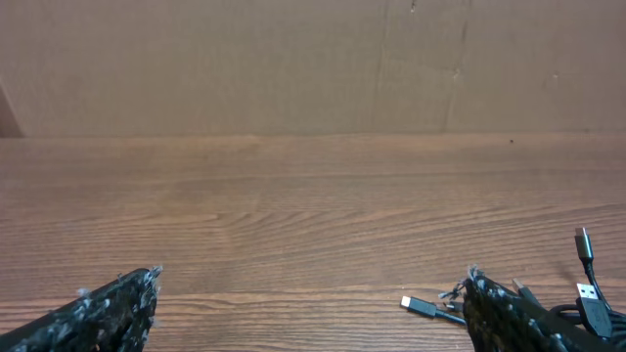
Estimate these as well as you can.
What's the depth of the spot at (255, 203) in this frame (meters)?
That's 0.420 meters.
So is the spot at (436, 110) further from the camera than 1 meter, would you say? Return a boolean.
False
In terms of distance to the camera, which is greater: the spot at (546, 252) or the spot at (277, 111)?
I think the spot at (277, 111).
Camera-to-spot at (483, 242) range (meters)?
It's 0.357 meters away.
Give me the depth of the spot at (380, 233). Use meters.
I'd say 0.371 meters.
